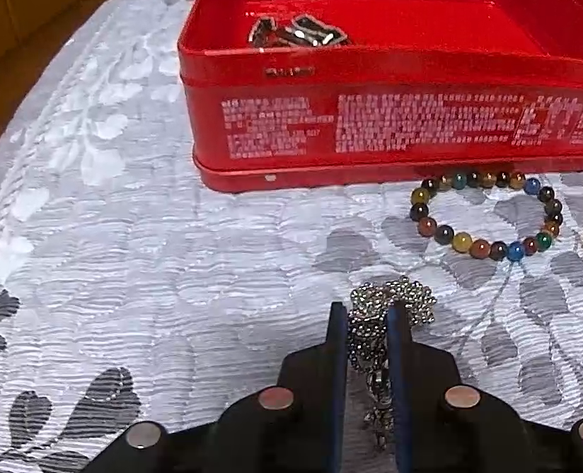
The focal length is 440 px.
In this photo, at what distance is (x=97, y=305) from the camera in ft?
0.513

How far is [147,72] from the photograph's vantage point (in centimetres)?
25.7

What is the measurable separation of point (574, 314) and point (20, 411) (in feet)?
0.708

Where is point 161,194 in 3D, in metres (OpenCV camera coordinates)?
(-0.059, -0.018, 0.191)

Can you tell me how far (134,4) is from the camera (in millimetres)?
334

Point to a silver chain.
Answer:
[395,298]

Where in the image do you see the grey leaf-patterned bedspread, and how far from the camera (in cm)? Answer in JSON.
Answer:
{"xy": [119, 230], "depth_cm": 17.9}

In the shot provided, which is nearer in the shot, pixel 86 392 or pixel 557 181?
pixel 86 392

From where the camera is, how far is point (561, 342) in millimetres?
138

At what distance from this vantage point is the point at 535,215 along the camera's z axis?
0.177 meters

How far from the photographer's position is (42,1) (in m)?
1.280

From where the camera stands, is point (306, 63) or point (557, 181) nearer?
point (306, 63)

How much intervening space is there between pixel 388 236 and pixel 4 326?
16.6cm

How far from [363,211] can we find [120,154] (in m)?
0.126

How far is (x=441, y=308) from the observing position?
151 millimetres

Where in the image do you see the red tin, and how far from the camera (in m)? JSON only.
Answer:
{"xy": [424, 124], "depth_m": 0.166}

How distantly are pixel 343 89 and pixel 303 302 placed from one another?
3.08 inches

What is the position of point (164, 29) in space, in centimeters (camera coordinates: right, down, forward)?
(-10.3, -15.4, 29.7)

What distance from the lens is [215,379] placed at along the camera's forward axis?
13.9cm

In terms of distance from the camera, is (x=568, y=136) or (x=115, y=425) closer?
(x=115, y=425)

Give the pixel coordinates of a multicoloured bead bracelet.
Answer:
(487, 215)
